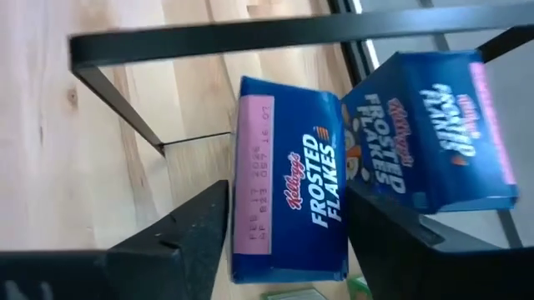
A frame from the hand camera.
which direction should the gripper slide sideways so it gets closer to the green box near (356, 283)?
right
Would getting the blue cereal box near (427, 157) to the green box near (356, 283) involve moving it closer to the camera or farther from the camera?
farther
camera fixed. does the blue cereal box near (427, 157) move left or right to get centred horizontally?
left
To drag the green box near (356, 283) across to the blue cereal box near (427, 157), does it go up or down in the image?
up
